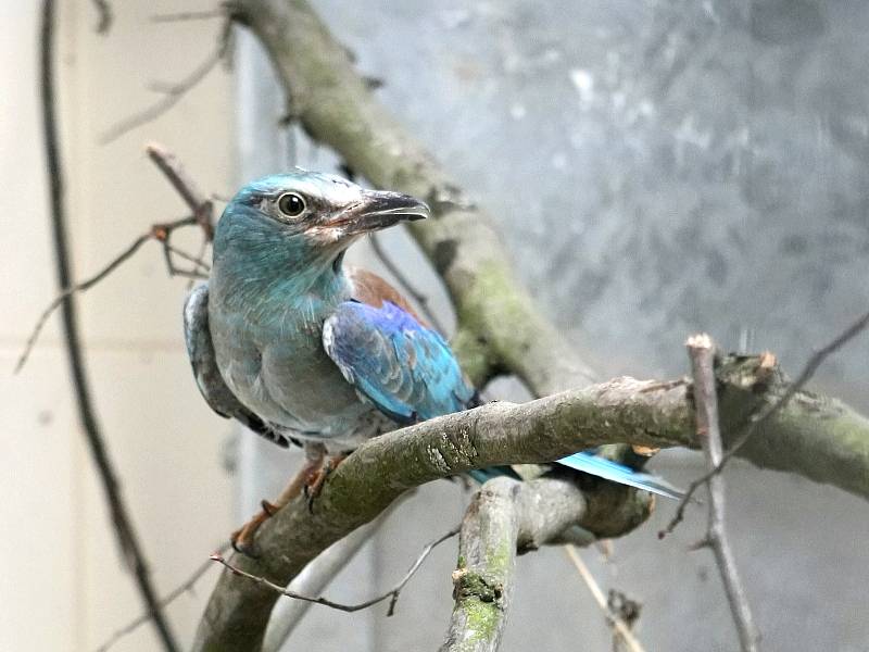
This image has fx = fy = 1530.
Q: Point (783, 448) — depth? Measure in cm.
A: Approx. 51.9 cm.
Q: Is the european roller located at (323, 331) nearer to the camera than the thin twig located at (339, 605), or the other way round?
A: The thin twig.
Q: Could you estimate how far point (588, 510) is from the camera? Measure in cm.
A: Approx. 69.6 cm.
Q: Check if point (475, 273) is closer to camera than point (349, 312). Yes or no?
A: No.
